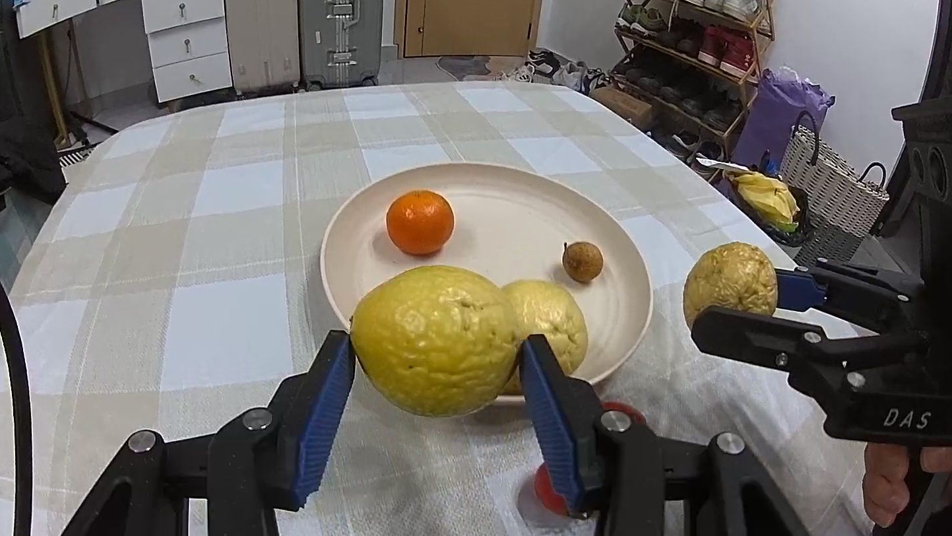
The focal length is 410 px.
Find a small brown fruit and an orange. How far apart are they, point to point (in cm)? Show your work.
Small brown fruit: pixel (584, 261), depth ≈ 27.1 cm
Orange: pixel (419, 222), depth ≈ 27.7 cm
Difference in the image plane ≈ 11.9 cm
Depth difference = 27.7 − 27.1 = 0.6 cm
Total distance = √(difference in the image plane² + depth difference²) = √(11.9² + 0.6²) = 11.9 cm
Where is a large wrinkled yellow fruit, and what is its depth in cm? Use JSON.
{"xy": [437, 335], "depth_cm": 11.2}
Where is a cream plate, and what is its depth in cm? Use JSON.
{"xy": [514, 219], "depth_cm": 33.0}
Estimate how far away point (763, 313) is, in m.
0.110
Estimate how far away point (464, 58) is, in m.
2.871
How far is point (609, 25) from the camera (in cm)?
233.4
